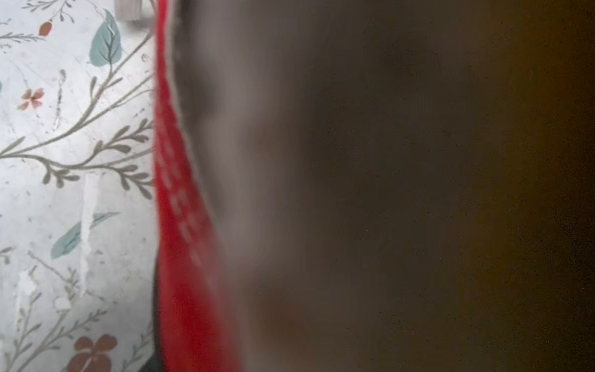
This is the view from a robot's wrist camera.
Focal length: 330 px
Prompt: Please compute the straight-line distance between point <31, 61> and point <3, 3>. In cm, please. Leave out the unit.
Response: 4.2

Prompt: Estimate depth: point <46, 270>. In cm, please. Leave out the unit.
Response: 11.0

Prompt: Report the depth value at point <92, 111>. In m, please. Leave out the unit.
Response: 0.133

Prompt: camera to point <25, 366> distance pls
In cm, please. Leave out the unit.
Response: 10.0

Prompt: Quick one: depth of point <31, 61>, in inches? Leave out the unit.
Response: 5.5

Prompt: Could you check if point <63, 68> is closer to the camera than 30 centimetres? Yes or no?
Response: Yes

